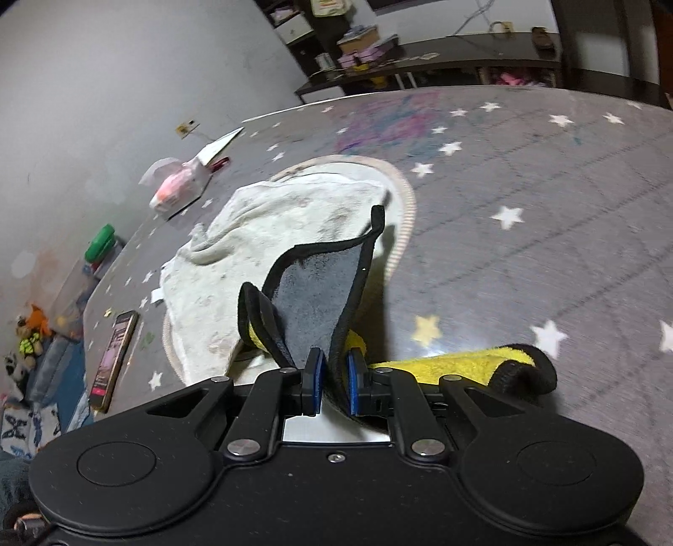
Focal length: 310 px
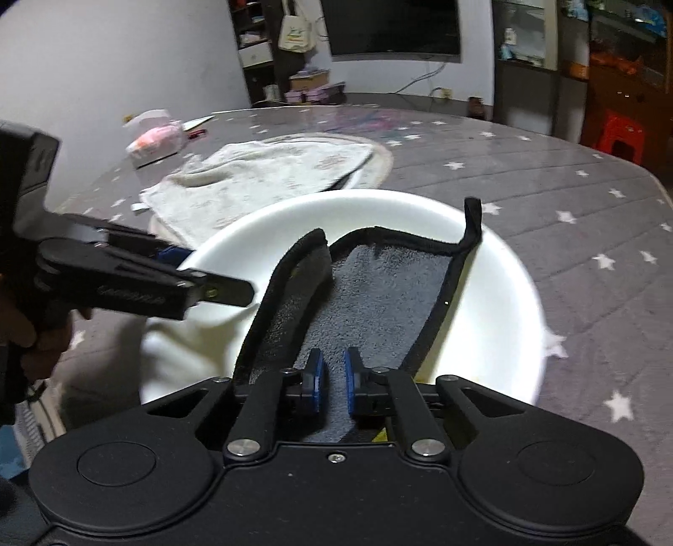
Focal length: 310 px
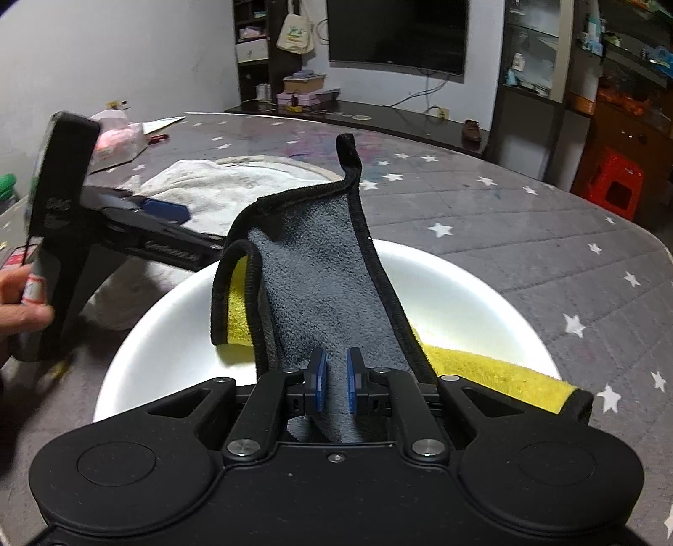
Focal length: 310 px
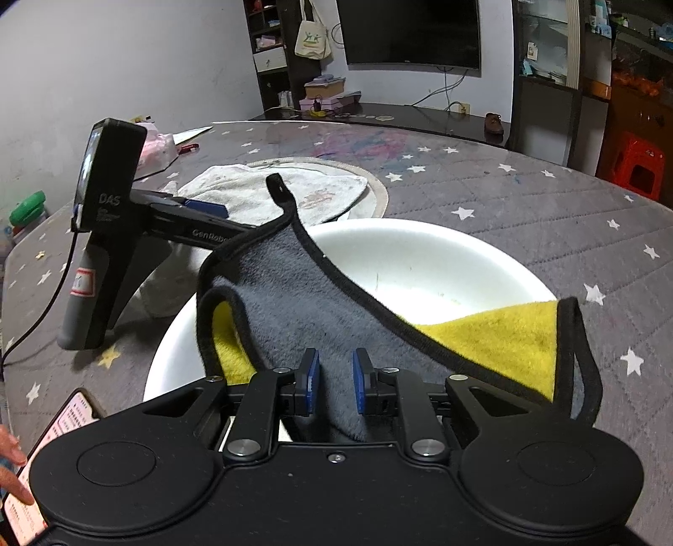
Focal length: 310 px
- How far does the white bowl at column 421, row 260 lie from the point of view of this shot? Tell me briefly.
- Roughly 21.7 centimeters from the viewpoint.
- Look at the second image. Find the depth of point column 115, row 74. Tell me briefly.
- About 133.6 centimeters.
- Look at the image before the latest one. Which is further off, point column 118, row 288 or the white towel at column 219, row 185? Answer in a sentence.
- That would be the white towel at column 219, row 185.
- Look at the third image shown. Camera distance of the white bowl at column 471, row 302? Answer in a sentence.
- It's 17.7 centimeters away.
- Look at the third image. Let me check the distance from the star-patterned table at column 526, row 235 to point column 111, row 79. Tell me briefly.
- Approximately 229.5 centimeters.
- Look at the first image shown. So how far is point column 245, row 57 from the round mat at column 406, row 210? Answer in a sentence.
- The distance is about 235.9 centimeters.
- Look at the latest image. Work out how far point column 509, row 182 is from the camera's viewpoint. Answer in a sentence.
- The depth is 34.8 centimeters.
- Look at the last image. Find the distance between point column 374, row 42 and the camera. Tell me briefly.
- Maybe 188.9 centimeters.
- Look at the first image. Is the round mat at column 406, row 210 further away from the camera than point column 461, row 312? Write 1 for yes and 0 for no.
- 1
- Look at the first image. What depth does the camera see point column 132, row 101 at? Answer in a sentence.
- Its depth is about 145.8 centimeters.
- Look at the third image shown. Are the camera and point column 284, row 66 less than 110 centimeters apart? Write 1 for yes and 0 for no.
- 0
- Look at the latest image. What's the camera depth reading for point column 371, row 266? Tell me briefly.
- 22.6 centimeters, roughly.
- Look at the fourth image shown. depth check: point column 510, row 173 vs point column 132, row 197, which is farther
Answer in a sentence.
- It would be point column 510, row 173.
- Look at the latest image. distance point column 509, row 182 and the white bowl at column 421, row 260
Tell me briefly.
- Looks like 23.6 centimeters.
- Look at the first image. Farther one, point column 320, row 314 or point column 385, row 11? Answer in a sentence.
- It would be point column 385, row 11.
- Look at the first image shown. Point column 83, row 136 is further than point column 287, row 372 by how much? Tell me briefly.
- 122.9 centimeters, approximately.
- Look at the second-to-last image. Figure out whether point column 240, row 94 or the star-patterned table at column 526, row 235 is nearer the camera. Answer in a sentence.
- The closer one is the star-patterned table at column 526, row 235.
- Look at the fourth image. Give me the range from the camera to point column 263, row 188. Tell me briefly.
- Roughly 40.2 centimeters from the viewpoint.
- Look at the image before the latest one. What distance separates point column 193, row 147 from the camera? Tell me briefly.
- About 50.4 centimeters from the camera.
